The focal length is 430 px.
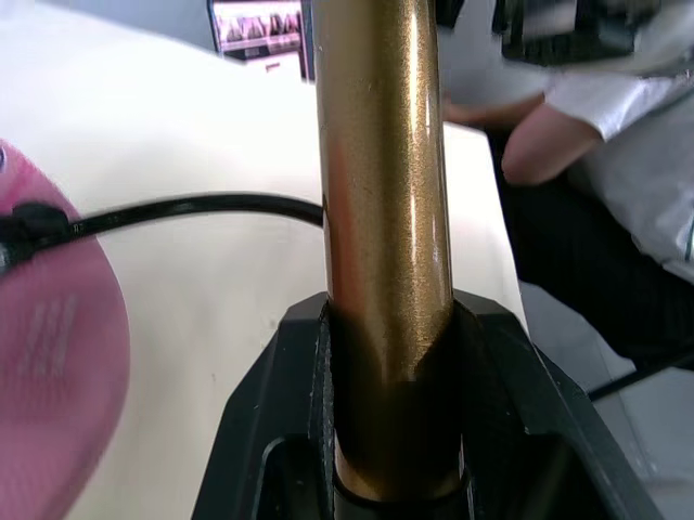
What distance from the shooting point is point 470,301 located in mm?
81

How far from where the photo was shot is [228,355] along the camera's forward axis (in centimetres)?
20.8

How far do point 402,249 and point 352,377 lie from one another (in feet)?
0.08

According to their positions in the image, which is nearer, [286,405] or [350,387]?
[286,405]

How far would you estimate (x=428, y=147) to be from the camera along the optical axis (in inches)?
3.14

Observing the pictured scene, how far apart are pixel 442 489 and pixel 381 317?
0.03 meters

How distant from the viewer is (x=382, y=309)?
77mm

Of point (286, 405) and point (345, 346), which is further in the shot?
point (345, 346)

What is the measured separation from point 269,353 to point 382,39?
2.31 inches

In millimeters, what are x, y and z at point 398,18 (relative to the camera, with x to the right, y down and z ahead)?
(9, -45, 76)

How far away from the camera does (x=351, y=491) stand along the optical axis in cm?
8.2

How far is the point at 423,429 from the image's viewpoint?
0.08m

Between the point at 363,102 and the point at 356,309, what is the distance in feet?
0.12

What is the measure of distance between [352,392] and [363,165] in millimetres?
42

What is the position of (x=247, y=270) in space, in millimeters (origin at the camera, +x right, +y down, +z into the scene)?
(-60, 3, 254)

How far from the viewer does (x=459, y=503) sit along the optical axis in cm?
7.9

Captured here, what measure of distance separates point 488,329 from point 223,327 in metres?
0.17

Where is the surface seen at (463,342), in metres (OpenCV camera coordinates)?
(0.021, 0.014, 0.078)

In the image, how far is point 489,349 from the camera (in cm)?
6.6

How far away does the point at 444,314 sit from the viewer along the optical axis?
0.259ft
